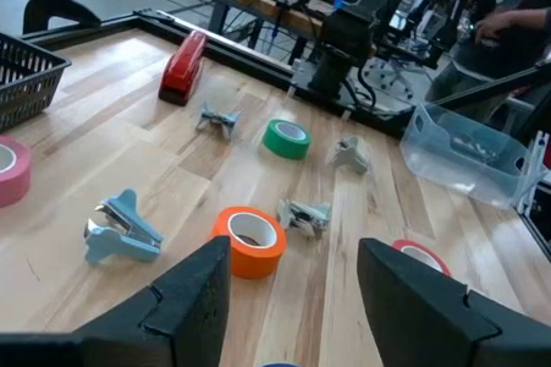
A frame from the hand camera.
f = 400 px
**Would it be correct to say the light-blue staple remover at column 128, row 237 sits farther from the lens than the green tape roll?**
No.

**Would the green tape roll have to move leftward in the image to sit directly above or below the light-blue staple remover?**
Yes.

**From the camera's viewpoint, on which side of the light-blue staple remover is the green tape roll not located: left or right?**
Left.

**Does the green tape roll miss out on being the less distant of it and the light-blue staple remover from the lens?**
Yes.

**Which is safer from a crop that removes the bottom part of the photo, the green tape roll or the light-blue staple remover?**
The green tape roll.

